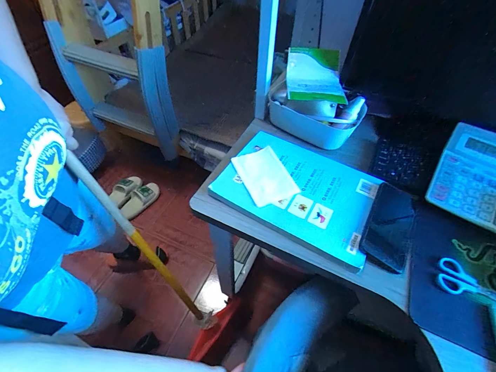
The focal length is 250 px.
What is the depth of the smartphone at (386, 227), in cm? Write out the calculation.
Edge pixels: (402, 190), (378, 262)
Real size parallel to the image plane ≈ 13.6 cm
Apparent size = sqrt((402 - 378)^2 + (262 - 190)^2) = 76 px
Depth = focal length * real size / apparent size = 250 * 13.6 / 76 = 44.7 cm
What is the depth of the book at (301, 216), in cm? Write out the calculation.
Edge pixels: (209, 184), (365, 262)
Real size parallel to the image plane ≈ 34.4 cm
Apparent size = sqrt((365 - 209)^2 + (262 - 184)^2) = 174 px
Depth = focal length * real size / apparent size = 250 * 34.4 / 174 = 49.4 cm
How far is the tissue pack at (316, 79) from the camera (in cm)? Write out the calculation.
Edge pixels: (287, 98), (346, 98)
Real size parallel to the image plane ≈ 12.9 cm
Apparent size = 346 - 287 = 59 px
Depth = focal length * real size / apparent size = 250 * 12.9 / 59 = 54.7 cm
